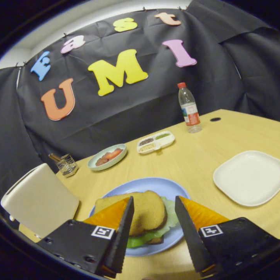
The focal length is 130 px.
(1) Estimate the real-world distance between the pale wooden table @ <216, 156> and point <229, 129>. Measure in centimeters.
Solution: about 21.6 centimeters
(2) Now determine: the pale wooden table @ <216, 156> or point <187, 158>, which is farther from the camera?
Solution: point <187, 158>
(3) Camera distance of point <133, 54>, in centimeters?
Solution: about 68.5 centimeters
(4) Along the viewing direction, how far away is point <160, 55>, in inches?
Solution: about 26.8 inches
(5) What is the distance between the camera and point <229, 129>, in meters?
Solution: about 0.400 meters
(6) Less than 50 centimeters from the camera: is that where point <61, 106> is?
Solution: no
